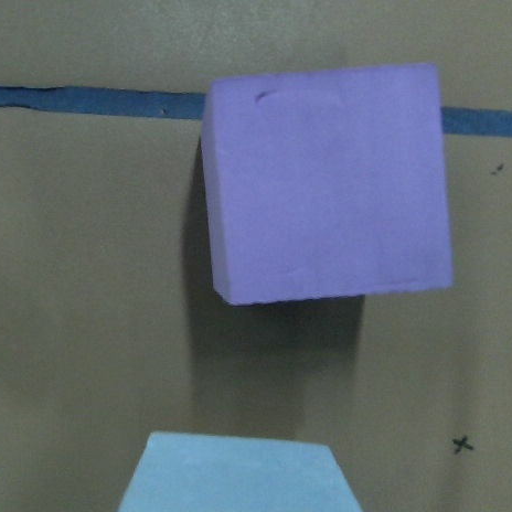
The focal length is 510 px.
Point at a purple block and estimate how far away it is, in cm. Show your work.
Pixel: (326, 182)
Edge pixels: (316, 71), (334, 296)
Span in the image = √((334 − 316)² + (296 − 71)²) = 226 px
True span ≈ 5.9 cm
Depth = focal length × true span ÷ span in the image = 510 × 5.9 ÷ 226 = 13.3 cm
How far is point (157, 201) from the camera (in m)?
0.192
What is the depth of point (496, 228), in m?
0.195
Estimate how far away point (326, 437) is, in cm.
19.6
